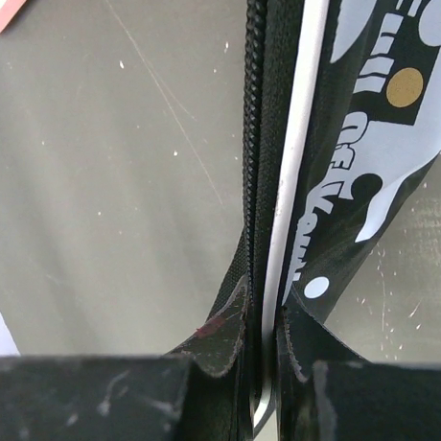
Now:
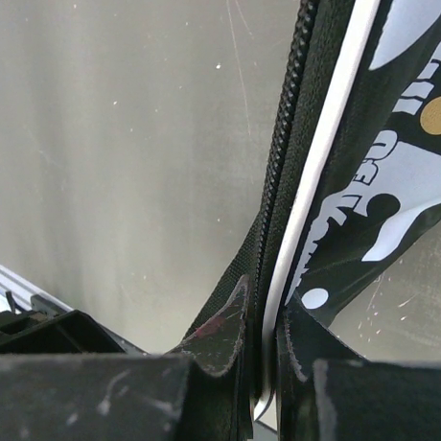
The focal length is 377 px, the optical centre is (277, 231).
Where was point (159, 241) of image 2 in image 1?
[175, 325]
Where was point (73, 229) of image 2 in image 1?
[96, 339]
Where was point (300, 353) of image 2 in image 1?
on the gripper
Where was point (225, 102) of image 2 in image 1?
[191, 181]
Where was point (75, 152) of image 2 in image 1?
[78, 268]
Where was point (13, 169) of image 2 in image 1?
[30, 300]
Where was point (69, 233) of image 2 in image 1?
[94, 344]
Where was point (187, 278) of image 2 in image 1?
hidden
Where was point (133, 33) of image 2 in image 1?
[97, 148]
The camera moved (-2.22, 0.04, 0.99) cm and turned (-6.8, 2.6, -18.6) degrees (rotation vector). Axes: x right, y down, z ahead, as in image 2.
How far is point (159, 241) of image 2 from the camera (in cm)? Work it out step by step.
Same point in image 1: (175, 325)
Lens distortion: small
Without the rotation = (175, 325) rotated by (6.8, -2.6, 18.6) degrees = (141, 241)
Disparity in x = 141 - 159 = -18 px
Pixels from centre = 141 - 277 = -136 px
Depth = (focal length * move right - pixels from centre * move ahead) / disparity = (377 * (-2.22) - (-136) * 0.99) / (-18) = (-836.94 - (-134.64)) / (-18) = -702.3 / (-18) = 39.0 cm
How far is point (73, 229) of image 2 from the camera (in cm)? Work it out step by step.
Same point in image 1: (96, 339)
Lens distortion: small
Without the rotation = (96, 339) rotated by (6.8, -2.6, 18.6) degrees = (60, 229)
Disparity in x = 60 - 73 = -13 px
Pixels from centre = 60 - 277 = -217 px
Depth = (focal length * move right - pixels from centre * move ahead) / disparity = (377 * (-2.22) - (-217) * 0.99) / (-13) = (-836.94 - (-214.83)) / (-13) = -622.11 / (-13) = 47.9 cm
